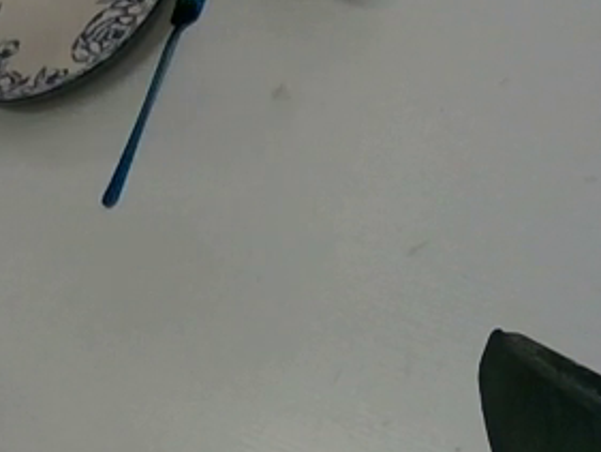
how far away is pixel column 122, row 208 from the camera in this shot
A: 0.268 m B: 1.103 m C: 0.544 m
=> C
Depth reading at pixel column 469, row 166?
A: 0.477 m B: 0.134 m C: 0.253 m D: 0.071 m
=> A
So how far away from us is pixel column 520, row 39 in this picture?
A: 1.005 m B: 0.513 m
=> B
